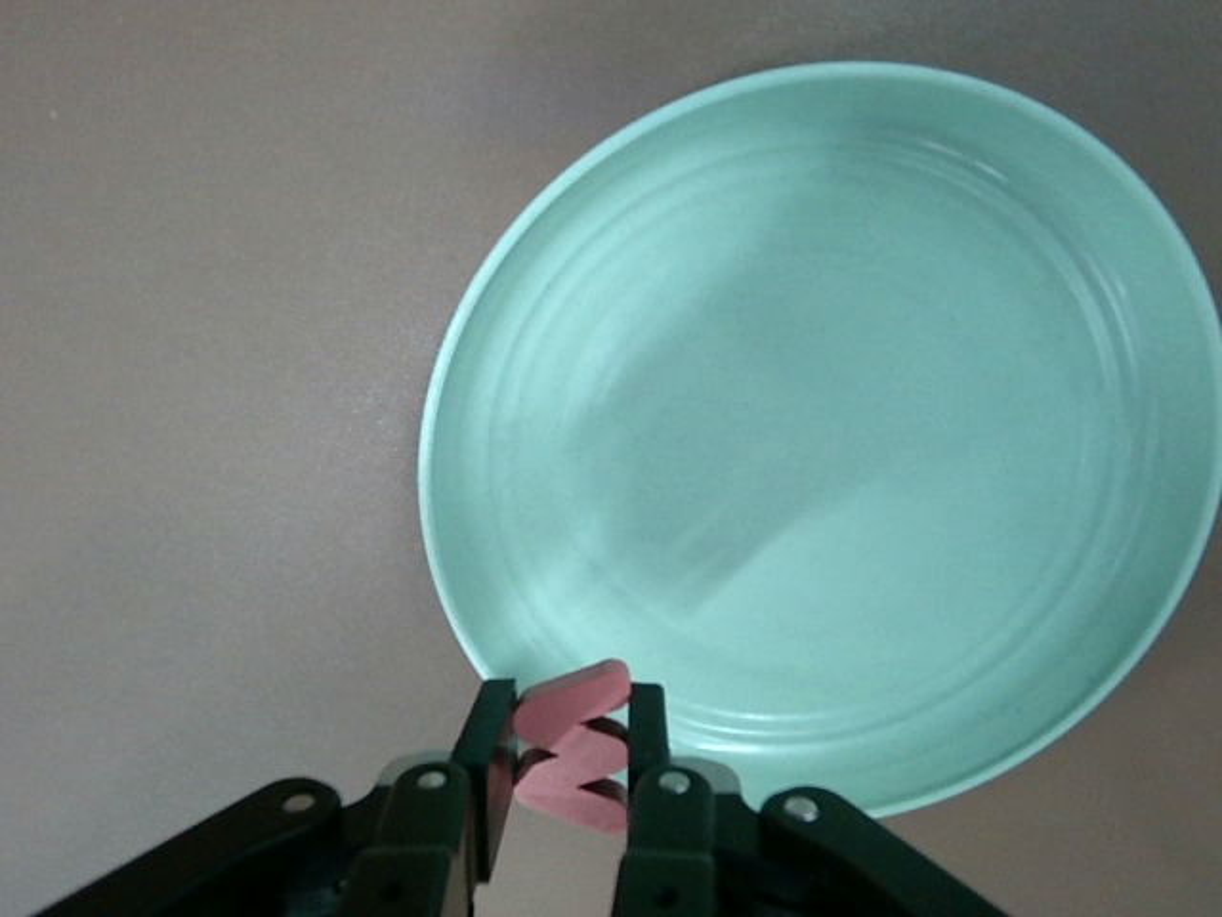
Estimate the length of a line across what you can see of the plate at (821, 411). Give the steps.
Actual span ≈ 19.2 cm
Opposite edges: (488, 260), (1182, 587)
Span in the image = √((1182 - 488)² + (587 - 260)²) = 767 px
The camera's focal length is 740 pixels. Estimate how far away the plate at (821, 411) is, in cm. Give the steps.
Distance = focal length · actual span / span in the image = 740 · 19.2 / 767 = 18.5 cm
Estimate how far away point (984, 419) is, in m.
0.20
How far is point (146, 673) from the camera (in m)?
0.23
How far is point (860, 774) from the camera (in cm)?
21.9
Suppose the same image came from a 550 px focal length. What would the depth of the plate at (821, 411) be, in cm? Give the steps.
Distance = focal length · actual span / span in the image = 550 · 19.2 / 767 = 13.8 cm
